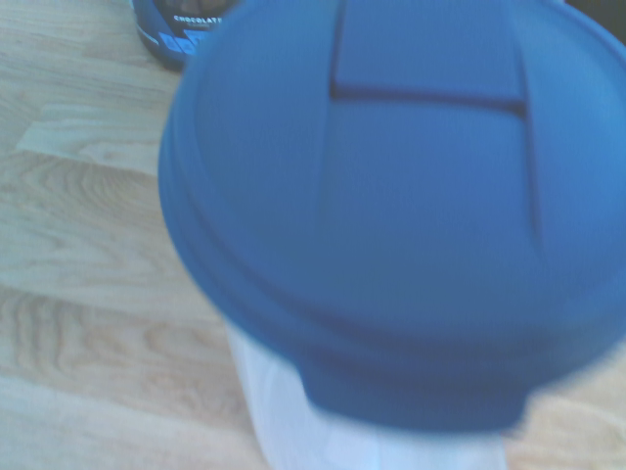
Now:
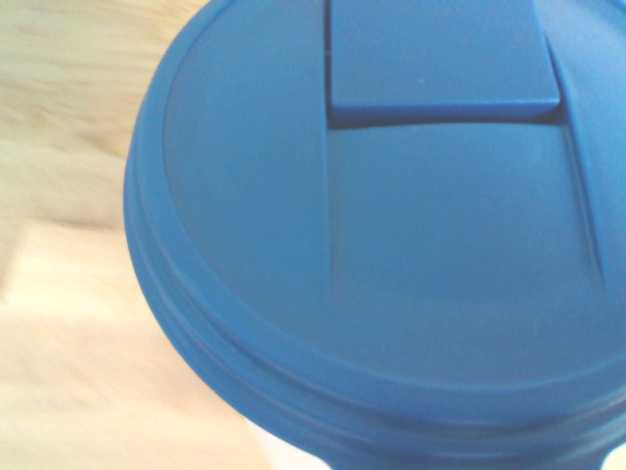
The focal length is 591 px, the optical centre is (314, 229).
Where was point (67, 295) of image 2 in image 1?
out of view
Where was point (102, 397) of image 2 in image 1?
out of view
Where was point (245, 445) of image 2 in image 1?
out of view
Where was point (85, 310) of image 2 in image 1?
out of view
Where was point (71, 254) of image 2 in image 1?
out of view
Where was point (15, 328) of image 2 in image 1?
out of view
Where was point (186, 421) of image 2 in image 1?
out of view
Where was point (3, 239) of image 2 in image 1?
out of view
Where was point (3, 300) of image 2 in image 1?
out of view
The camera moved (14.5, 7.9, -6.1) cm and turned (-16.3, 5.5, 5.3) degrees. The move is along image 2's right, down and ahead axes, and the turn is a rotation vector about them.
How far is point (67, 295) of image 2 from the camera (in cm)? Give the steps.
Same point in image 1: out of view, so can't triangulate
Depth ≈ 34.5 cm
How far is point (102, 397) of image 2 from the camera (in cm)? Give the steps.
Same point in image 1: out of view, so can't triangulate
Depth ≈ 32.9 cm
